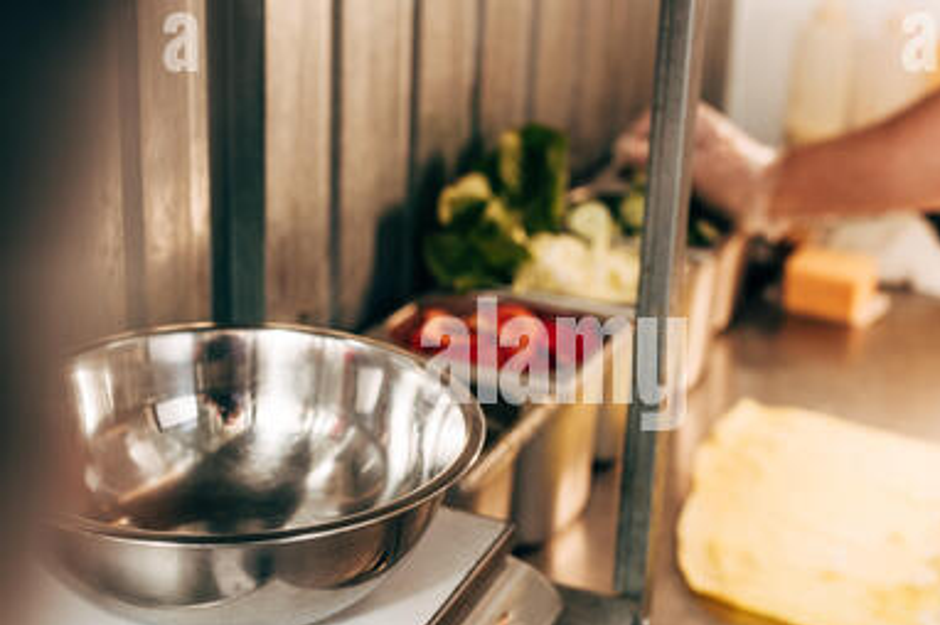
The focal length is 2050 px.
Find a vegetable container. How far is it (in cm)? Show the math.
Location: (527, 424)
Opposite edges: (488, 291), (554, 530)
Size in pixels = sqrt((554 - 488)^2 + (530 - 291)^2) = 248 px
Real size ≈ 18.7 cm
Distance from the camera = focal length * real size / size in pixels = 2050 * 18.7 / 248 = 154.6 cm
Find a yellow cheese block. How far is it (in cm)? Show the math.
Location: (832, 286)
Opposite edges: (786, 271), (887, 301)
Size in pixels = sqrt((887 - 786)^2 + (301 - 271)^2) = 105 px
Real size ≈ 11.3 cm
Distance from the camera = focal length * real size / size in pixels = 2050 * 11.3 / 105 = 220.6 cm
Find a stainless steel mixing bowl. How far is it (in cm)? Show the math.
Location: (252, 473)
Opposite edges: (60, 517), (483, 434)
Size in pixels = sqrt((483 - 60)^2 + (517 - 434)^2) = 431 px
Real size ≈ 24.9 cm
Distance from the camera = focal length * real size / size in pixels = 2050 * 24.9 / 431 = 118.4 cm
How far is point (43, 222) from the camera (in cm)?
128.2
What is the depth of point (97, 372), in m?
1.170
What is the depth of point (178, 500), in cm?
118.6
